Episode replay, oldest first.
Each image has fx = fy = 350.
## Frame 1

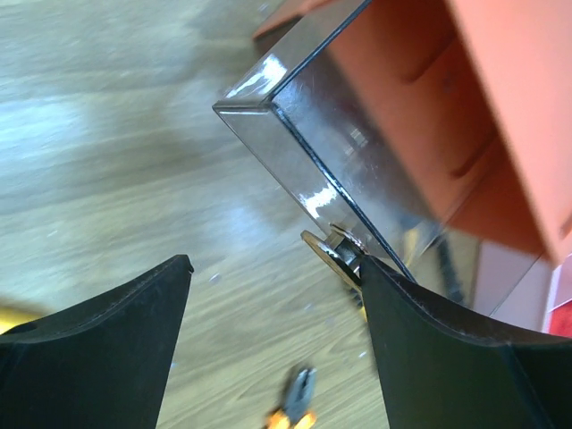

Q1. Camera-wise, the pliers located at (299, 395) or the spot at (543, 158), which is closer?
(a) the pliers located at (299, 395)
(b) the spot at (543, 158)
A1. b

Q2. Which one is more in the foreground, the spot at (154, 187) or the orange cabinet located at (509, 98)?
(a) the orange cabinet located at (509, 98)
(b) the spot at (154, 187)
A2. a

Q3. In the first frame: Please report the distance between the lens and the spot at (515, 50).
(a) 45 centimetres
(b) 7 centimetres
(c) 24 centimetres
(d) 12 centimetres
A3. d

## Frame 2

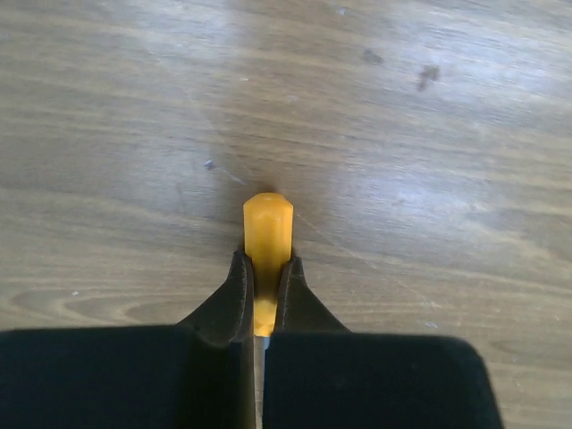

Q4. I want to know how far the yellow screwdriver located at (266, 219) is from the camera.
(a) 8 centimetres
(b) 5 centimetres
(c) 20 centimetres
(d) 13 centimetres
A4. d

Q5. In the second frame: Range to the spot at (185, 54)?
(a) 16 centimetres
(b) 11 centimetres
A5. b

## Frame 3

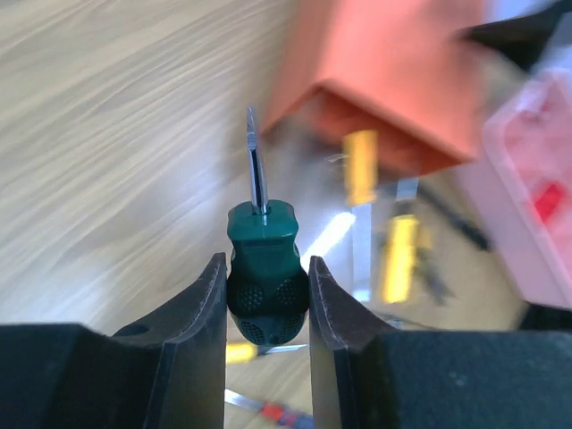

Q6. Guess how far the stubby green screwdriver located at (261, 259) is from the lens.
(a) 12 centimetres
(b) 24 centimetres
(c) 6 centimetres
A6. a

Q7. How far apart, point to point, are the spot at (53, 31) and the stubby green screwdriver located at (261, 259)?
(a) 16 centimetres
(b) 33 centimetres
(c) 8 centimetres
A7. b

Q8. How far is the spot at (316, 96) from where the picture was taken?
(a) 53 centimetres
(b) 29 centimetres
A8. b

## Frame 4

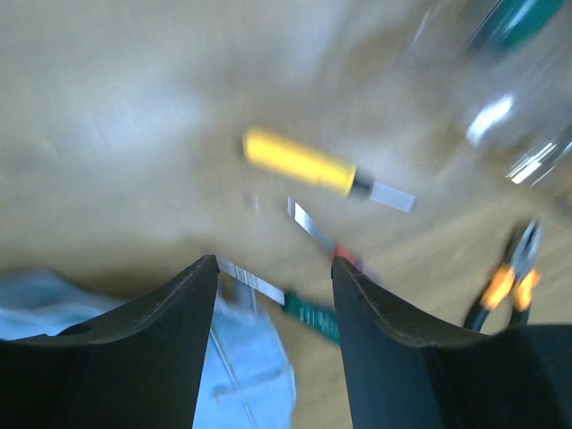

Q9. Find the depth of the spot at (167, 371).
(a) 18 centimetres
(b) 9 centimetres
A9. b

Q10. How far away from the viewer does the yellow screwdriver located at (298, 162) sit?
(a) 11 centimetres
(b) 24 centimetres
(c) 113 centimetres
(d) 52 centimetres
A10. b

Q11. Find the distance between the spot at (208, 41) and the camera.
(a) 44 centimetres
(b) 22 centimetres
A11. b

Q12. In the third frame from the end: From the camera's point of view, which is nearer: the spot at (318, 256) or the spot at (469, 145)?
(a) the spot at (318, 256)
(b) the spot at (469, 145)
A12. b

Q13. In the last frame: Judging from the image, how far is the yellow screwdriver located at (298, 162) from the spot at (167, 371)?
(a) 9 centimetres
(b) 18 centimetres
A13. b

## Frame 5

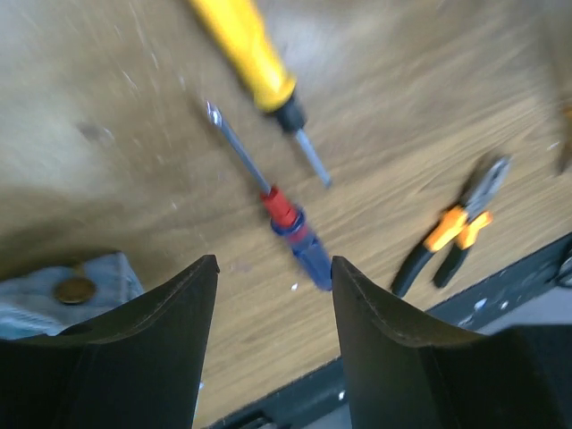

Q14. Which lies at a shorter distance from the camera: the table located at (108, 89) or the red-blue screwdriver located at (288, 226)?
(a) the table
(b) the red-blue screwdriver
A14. a

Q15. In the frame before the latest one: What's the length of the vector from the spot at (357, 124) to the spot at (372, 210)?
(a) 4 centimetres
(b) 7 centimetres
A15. b

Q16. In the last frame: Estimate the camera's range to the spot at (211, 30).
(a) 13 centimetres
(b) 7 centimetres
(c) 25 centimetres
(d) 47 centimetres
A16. a

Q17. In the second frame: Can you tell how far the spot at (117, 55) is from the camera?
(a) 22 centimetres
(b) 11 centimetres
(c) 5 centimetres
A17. b

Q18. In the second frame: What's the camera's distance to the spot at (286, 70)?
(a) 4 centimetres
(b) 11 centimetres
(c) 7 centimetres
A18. b

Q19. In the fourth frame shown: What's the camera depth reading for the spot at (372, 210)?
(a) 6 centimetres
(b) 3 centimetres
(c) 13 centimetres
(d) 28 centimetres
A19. d

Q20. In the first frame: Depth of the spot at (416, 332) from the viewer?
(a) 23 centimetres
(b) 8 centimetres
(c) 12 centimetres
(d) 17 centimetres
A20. b

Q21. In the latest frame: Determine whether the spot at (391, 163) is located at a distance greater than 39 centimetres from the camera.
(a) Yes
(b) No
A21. b

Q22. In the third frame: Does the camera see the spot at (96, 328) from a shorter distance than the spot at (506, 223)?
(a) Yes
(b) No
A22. a

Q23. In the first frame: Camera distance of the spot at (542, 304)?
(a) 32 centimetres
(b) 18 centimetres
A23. a

